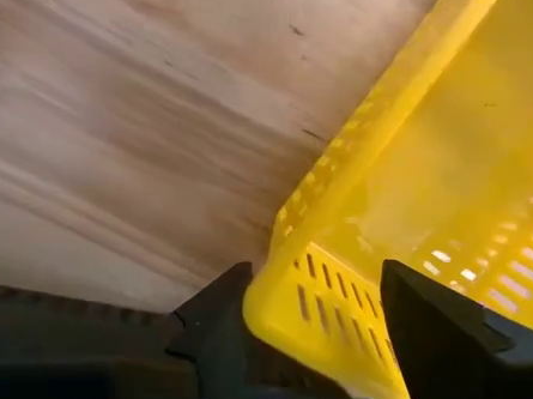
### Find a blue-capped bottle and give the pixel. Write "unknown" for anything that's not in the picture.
unknown

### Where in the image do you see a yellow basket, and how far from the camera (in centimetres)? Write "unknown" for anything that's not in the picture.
(494,149), 14 cm

